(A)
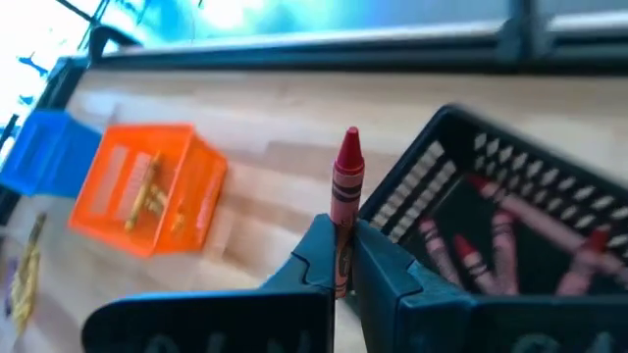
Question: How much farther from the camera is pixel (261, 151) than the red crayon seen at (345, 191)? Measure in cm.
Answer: 20.6 cm

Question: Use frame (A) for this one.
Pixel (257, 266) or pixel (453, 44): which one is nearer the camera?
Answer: pixel (453, 44)

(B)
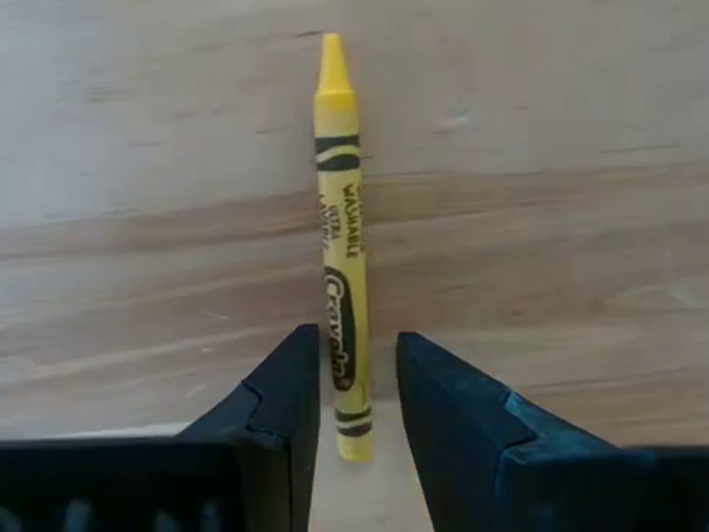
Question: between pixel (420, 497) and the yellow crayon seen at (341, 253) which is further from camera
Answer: pixel (420, 497)

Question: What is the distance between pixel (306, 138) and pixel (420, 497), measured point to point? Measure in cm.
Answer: 9.7 cm

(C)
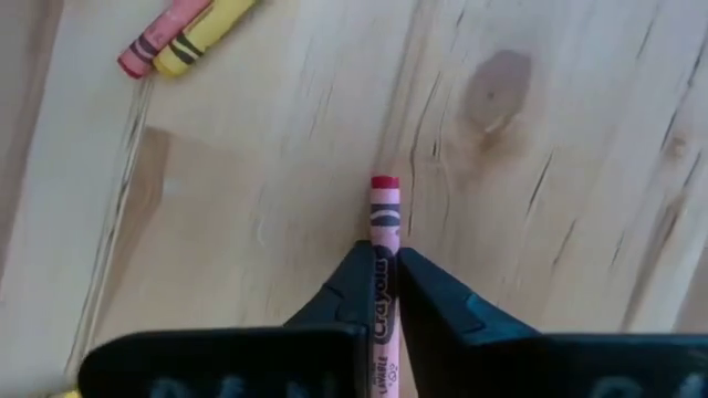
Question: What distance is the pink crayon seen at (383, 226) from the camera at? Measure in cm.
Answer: 9.6 cm

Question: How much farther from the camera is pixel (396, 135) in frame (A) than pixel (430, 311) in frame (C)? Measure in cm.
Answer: 16.0 cm

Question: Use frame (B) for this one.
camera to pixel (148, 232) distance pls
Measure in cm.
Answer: 10.1 cm

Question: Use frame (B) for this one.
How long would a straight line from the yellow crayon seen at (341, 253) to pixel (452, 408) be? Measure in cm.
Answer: 3.9 cm

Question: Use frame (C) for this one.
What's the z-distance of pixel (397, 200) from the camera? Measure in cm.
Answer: 9.7 cm

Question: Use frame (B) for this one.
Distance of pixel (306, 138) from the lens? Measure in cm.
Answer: 9.7 cm

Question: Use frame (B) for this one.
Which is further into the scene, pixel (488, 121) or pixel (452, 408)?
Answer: pixel (488, 121)

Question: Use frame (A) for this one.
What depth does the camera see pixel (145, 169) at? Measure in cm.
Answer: 36.1 cm

